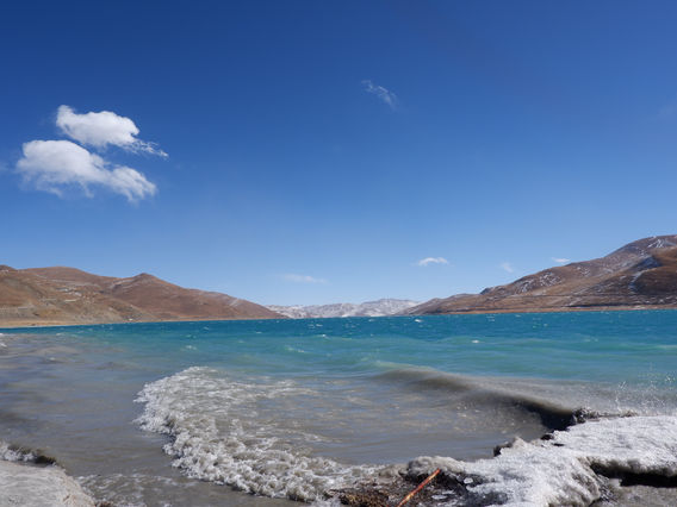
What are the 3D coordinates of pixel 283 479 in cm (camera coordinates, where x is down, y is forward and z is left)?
(313, 568, 77)

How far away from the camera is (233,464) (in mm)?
6303

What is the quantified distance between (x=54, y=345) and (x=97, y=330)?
49807mm

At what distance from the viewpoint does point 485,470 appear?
4756 millimetres

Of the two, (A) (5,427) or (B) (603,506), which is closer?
(B) (603,506)

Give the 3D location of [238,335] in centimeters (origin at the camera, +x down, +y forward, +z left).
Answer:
(1097, 5466, 1328)

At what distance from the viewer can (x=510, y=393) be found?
11024mm

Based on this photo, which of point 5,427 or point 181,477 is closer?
point 181,477

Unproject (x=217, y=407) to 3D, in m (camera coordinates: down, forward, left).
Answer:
(3.96, 10.47, 3.09)

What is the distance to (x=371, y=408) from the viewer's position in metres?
10.4

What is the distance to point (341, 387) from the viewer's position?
534 inches

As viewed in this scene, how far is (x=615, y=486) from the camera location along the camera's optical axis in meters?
4.86

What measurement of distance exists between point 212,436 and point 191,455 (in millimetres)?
1170

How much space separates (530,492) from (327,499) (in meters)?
2.24

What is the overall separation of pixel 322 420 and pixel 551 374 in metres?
10.0

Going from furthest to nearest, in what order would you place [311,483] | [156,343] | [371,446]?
[156,343] → [371,446] → [311,483]

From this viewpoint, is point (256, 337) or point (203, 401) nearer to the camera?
point (203, 401)

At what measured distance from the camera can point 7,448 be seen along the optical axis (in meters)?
7.00

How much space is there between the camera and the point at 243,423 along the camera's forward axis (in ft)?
29.5

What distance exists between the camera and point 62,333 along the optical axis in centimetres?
6248

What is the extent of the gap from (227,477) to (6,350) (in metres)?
31.7

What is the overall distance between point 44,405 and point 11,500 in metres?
7.83

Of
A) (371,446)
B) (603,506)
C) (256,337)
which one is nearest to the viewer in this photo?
(603,506)
